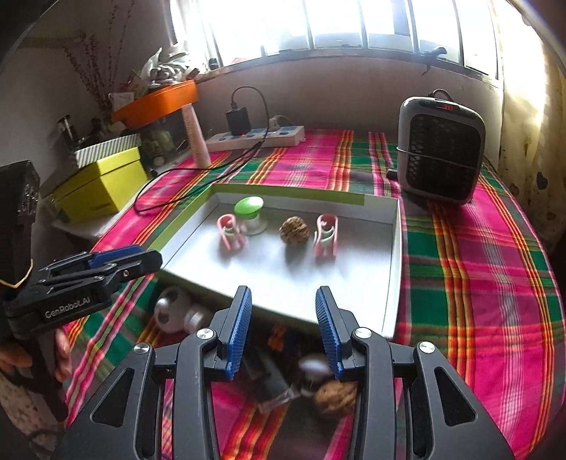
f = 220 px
Of the two, the spot at pixel x=218, y=376 and the small heater near x=440, y=152, which is closest to the camera? Answer in JSON. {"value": "spot at pixel x=218, y=376"}
dist the spot at pixel x=218, y=376 to the small heater near x=440, y=152 in centimetres? Answer in JSON. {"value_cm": 28.7}
What's the range from the camera to the spot at pixel x=207, y=342 in centimetres? Answer in JSON. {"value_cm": 7.2}
The spot at pixel x=120, y=131 or the spot at pixel x=374, y=233: which one is farther away from the camera? Answer in JSON. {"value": "spot at pixel x=120, y=131"}
Please tell me the depth of the spot at pixel x=266, y=414 as seen from the camera. [centimetres] Answer in JSON. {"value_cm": 11.5}
